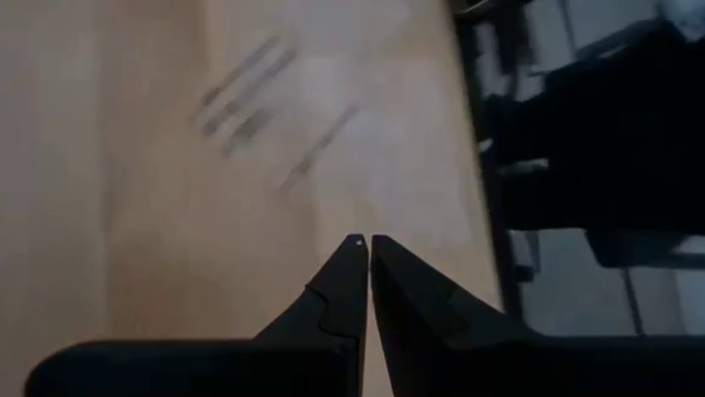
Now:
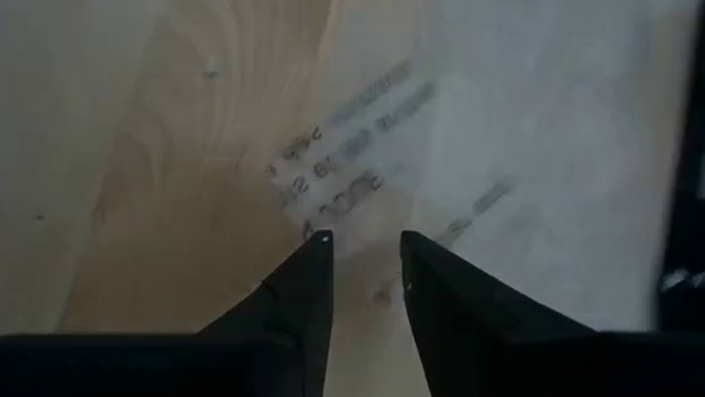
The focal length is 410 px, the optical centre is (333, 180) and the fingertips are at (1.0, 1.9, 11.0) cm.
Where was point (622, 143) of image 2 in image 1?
[418, 64]
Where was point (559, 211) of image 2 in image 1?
[392, 118]
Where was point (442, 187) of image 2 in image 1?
[316, 112]
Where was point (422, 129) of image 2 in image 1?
[296, 76]
